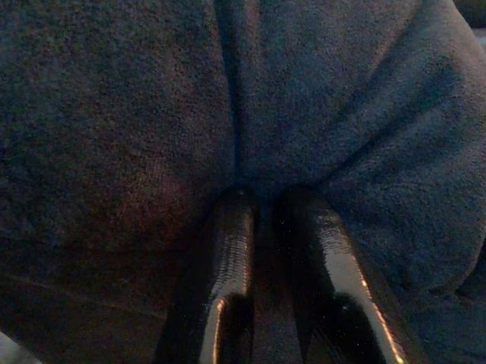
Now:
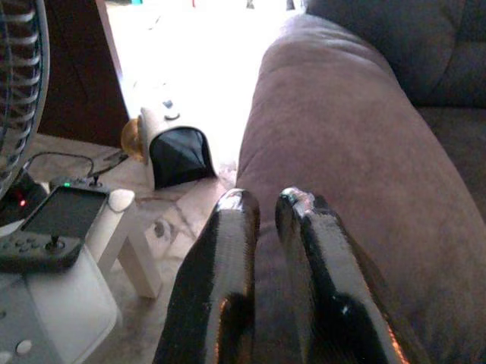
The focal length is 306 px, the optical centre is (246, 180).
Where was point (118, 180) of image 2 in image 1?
hidden
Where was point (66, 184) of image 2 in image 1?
out of view
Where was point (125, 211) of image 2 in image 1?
out of view
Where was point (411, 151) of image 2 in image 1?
out of view
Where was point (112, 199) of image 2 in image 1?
out of view
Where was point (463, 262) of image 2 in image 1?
out of view
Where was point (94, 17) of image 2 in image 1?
out of view
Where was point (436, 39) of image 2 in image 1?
out of view
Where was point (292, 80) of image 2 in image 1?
out of view
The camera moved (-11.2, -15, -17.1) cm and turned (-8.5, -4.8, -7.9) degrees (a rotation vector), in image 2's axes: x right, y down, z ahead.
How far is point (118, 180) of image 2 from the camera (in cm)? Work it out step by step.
Match in image 1: hidden, so can't triangulate
Depth by eye ≈ 101.2 cm
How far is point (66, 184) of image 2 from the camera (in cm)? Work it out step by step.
Match in image 1: out of view, so can't triangulate
Depth by eye ≈ 48.8 cm
